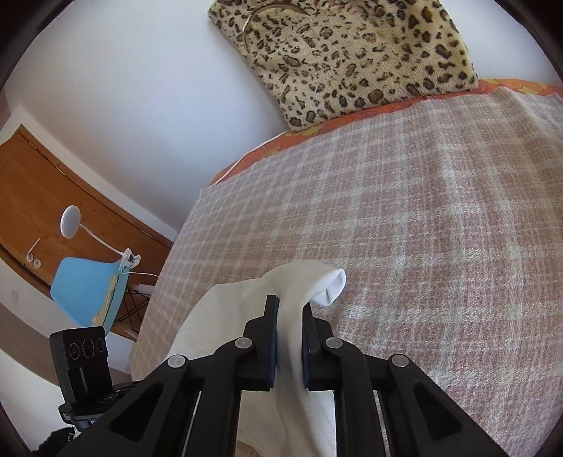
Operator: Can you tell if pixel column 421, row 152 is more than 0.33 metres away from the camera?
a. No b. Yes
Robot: a
